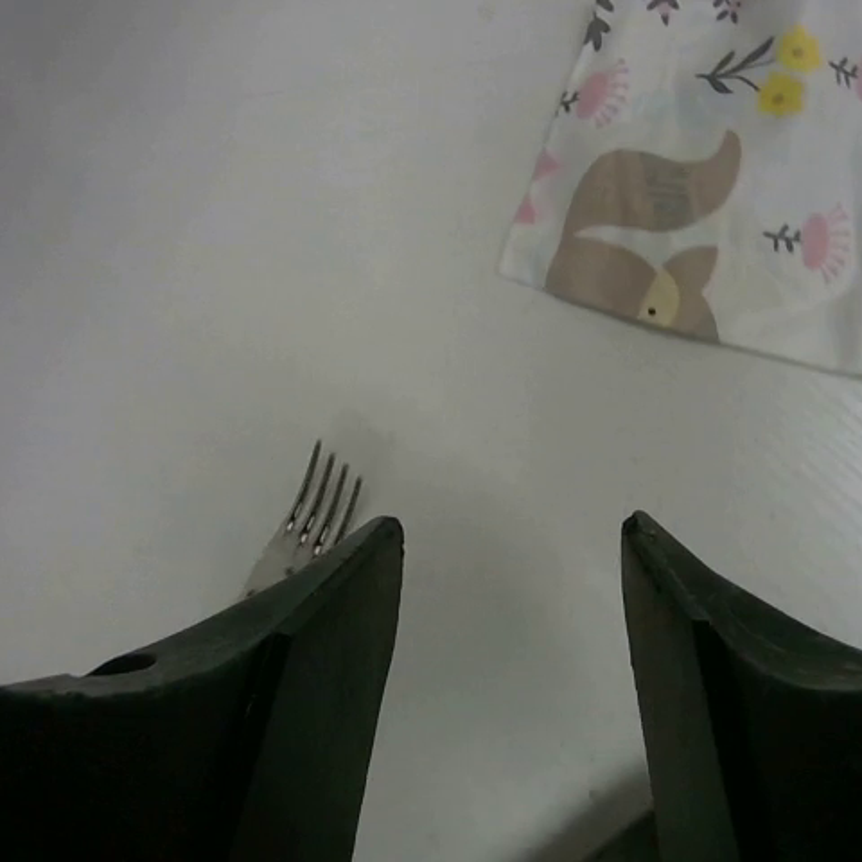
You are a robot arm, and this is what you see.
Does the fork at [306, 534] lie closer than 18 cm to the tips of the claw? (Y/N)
Y
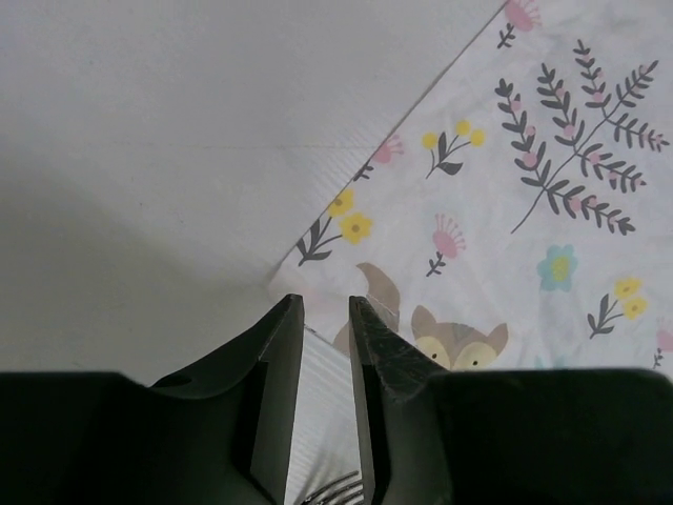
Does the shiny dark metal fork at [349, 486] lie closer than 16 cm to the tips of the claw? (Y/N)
Y
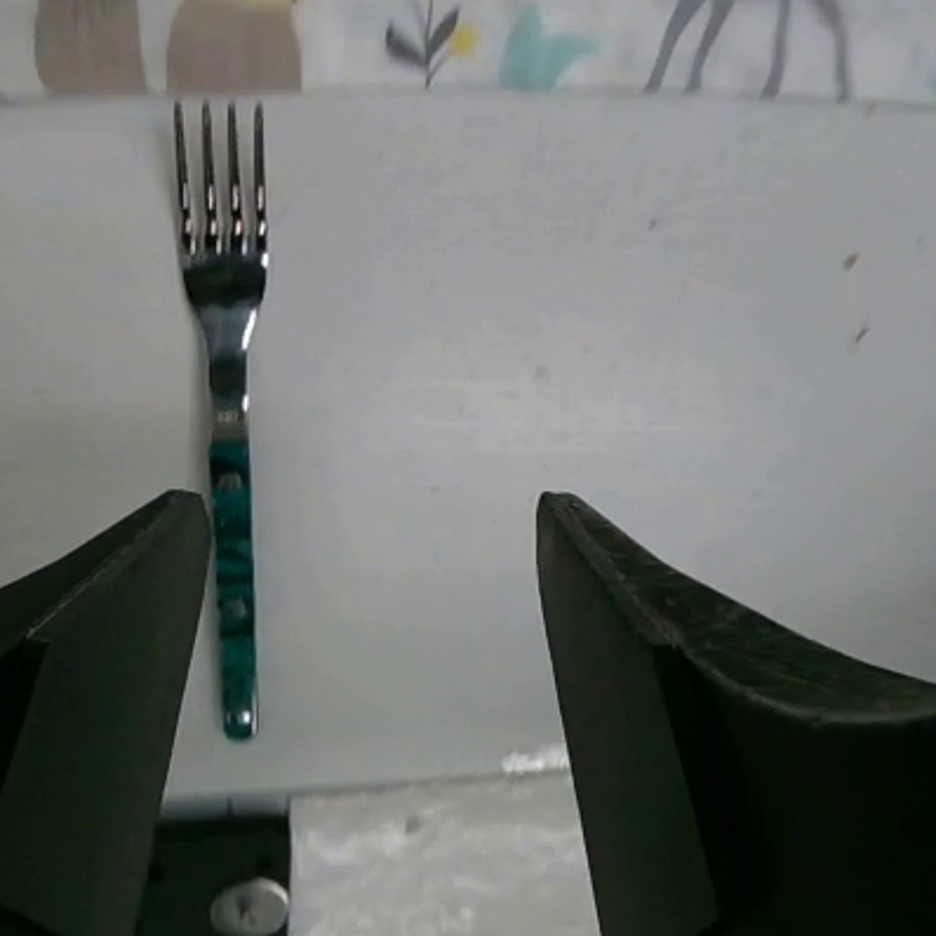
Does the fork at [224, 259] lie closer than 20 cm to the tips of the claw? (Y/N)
Y
